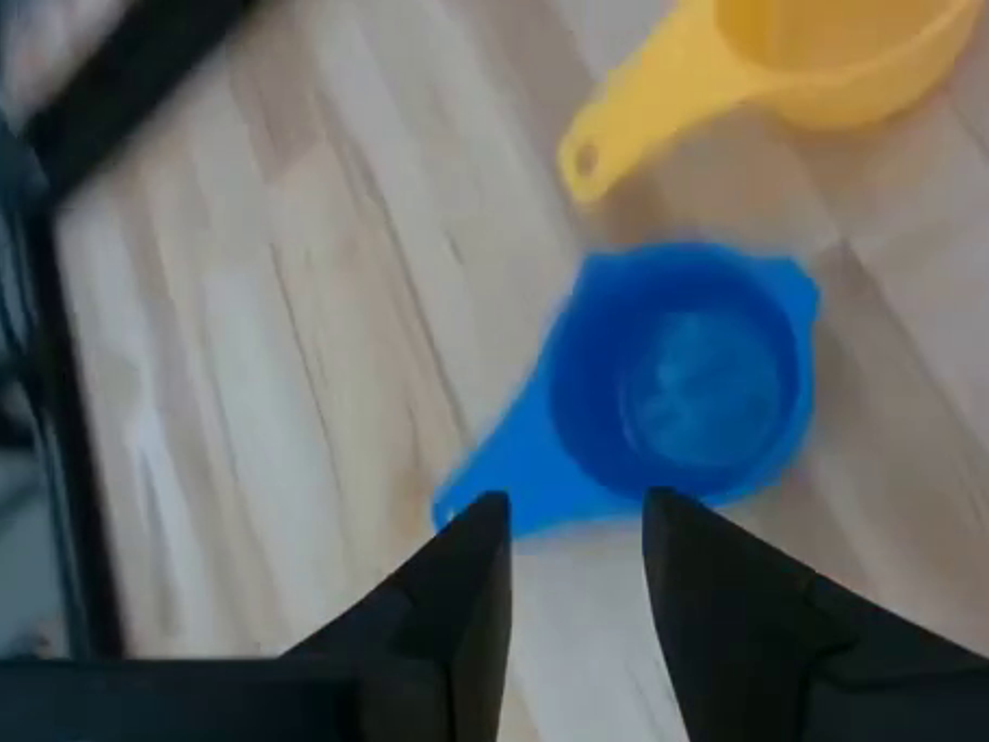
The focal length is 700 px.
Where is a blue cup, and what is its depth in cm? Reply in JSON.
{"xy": [664, 400], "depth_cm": 24.9}
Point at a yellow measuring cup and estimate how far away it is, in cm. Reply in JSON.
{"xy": [712, 46], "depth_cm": 21.1}
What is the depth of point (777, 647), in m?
0.06
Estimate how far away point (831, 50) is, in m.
0.24
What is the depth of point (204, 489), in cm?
36.6
